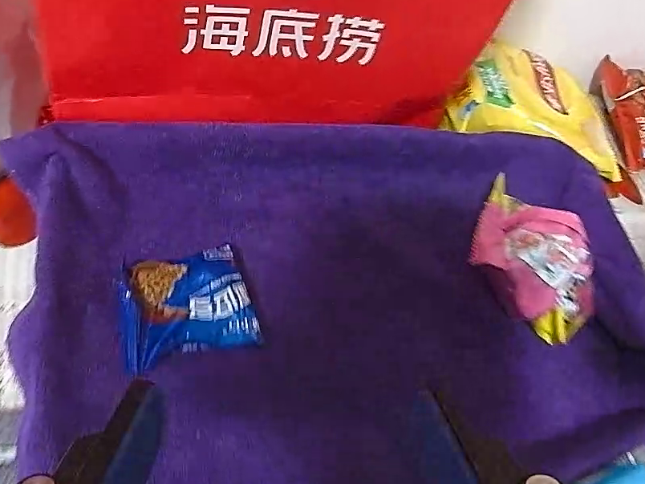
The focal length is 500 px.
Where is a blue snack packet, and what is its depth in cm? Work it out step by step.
Pixel: (190, 310)
Edge pixels: (121, 323), (247, 291)
Size in the image = √((247 - 121)² + (323 - 291)²) = 130 px
Physical size ≈ 5.9 cm
Distance = focal length × physical size / size in the image = 500 × 5.9 / 130 = 22.7 cm
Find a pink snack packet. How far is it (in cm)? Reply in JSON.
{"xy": [539, 262], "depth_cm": 21.8}
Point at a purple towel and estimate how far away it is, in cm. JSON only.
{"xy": [338, 286], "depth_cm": 25.2}
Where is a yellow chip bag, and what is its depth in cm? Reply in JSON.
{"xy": [531, 93], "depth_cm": 32.8}
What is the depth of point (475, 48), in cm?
23.7
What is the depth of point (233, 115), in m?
0.25
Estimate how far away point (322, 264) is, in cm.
25.6
